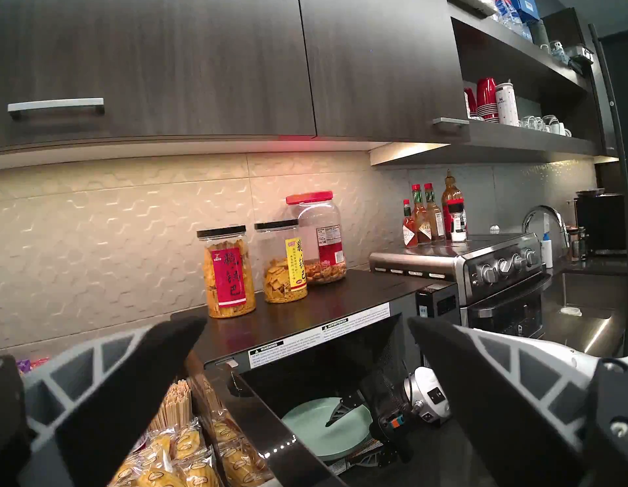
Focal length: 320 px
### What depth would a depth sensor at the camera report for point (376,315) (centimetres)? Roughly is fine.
58

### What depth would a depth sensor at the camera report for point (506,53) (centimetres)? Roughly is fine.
106

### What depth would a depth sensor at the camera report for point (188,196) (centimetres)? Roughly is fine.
74

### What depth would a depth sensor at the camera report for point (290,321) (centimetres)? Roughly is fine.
55

